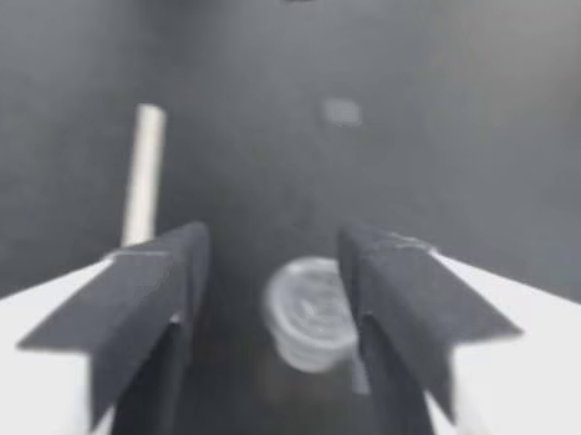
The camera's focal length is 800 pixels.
What's the depth to the cup seen at [314, 312]? No need to be exact. 316 millimetres
Which is farther out, pixel [137, 215] or pixel [209, 92]? Pixel [209, 92]
How far do you reckon the cup seen at [314, 312] is from pixel [137, 215]? No need to be exact. 104 millimetres
Tell me if pixel [503, 62] is farther away than pixel [57, 81]. Yes
Pixel [229, 96] is how far from the camera? No need to be exact. 429 millimetres
